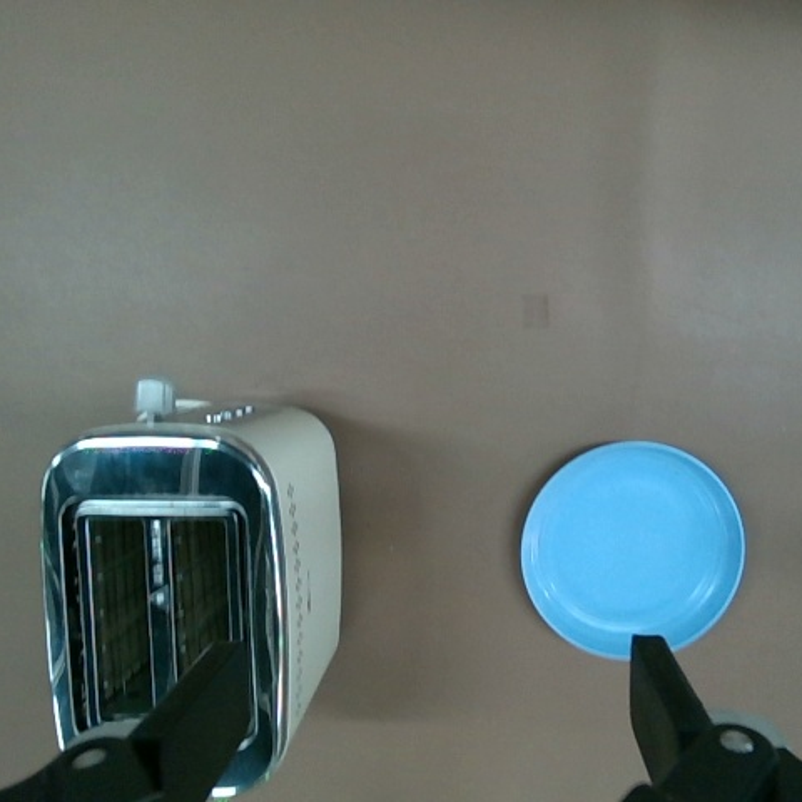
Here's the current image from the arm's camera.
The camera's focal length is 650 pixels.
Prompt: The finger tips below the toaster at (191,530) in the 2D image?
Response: Yes.

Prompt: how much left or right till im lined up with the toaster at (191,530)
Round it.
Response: Estimate: 7 inches to the left.

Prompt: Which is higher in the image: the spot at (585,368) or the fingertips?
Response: In the image, the spot at (585,368) appears higher than the fingertips.

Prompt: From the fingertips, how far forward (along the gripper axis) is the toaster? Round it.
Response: The toaster is 10 inches ahead.

